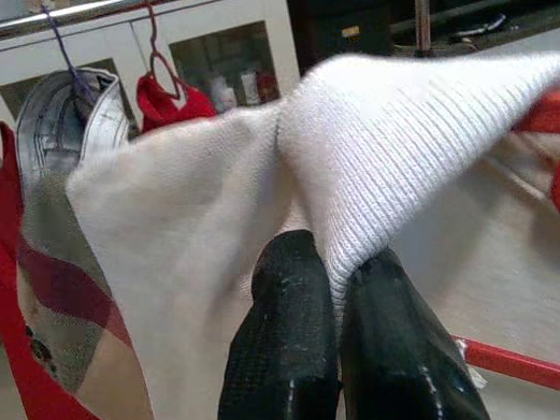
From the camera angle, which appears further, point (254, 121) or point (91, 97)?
point (91, 97)

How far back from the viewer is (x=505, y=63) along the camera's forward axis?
7.3 centimetres

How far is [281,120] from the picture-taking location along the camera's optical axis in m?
0.093

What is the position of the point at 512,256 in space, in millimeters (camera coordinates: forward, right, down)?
(101, 55, 11)

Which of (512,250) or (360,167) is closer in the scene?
(360,167)

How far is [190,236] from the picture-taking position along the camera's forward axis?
11.1cm

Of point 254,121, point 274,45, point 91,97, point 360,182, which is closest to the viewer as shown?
point 360,182

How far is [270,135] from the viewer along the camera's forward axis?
96 mm

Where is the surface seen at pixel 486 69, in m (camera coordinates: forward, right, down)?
(0.073, 0.035, -0.024)

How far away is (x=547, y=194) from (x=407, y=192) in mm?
37

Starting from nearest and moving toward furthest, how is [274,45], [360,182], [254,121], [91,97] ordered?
1. [360,182]
2. [254,121]
3. [91,97]
4. [274,45]

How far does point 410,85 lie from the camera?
0.248 ft

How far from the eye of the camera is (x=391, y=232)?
2.83 inches

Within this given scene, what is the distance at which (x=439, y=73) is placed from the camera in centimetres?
7.6

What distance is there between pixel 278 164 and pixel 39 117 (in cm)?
62.8

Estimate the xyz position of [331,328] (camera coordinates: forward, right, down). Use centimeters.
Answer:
(6.3, 0.7, 1.7)

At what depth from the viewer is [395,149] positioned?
0.071 metres

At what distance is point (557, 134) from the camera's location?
7.4 cm

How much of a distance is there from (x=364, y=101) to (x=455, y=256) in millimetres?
48

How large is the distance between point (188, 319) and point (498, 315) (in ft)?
0.259

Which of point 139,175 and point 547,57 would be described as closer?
point 547,57

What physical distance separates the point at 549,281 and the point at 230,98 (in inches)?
42.88

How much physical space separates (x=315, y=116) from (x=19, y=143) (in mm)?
639
